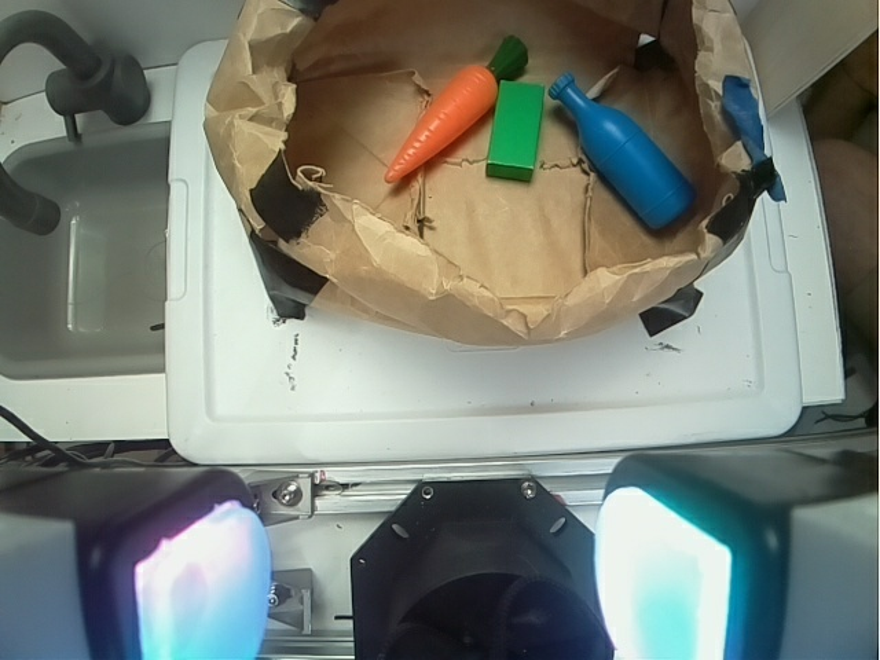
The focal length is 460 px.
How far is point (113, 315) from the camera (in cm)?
32.9
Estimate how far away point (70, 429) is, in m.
0.303
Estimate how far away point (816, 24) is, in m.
0.231
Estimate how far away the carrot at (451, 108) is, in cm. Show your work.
Physical size ≈ 2.6 cm
Endpoints: (439, 96), (469, 126)
Size in pixels = √((469 - 439)² + (126 - 96)²) = 42 px
Distance from the camera = focal length · physical size / size in pixels = 460 · 2.6 / 42 = 28.5 cm
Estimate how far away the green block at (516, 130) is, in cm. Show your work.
Physical size ≈ 2.9 cm
Endpoints: (492, 127), (538, 134)
Size in pixels = √((538 - 492)² + (134 - 127)²) = 47 px
Distance from the camera = focal length · physical size / size in pixels = 460 · 2.9 / 47 = 28.4 cm
